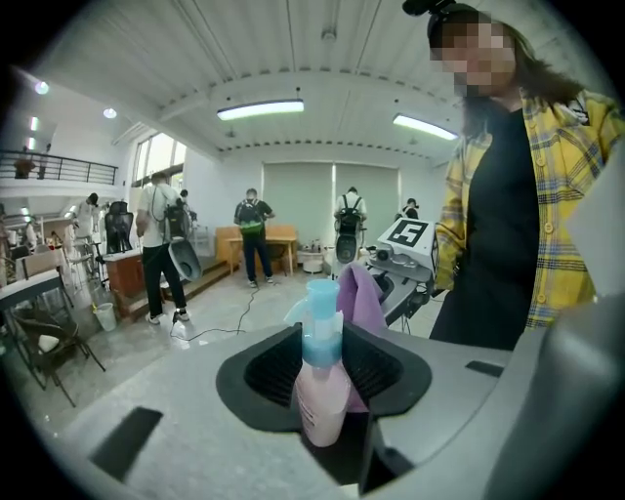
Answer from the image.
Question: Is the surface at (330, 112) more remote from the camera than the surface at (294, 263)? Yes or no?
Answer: no

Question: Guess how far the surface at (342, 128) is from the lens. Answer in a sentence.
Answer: The estimated depth of the surface at (342, 128) from the camera is 2.35 m.

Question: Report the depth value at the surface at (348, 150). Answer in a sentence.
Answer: In camera coordinates, the surface at (348, 150) has a depth of 3.09 m.

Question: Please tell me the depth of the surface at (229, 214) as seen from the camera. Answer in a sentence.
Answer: Measured from the camera, the surface at (229, 214) is 3.29 m away.

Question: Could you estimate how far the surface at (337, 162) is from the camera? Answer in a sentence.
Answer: In this image, the depth of the surface at (337, 162) is roughly 3.23 m.

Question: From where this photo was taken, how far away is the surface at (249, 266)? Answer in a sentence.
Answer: The photo places the surface at (249, 266) at a depth of 2.29 m.

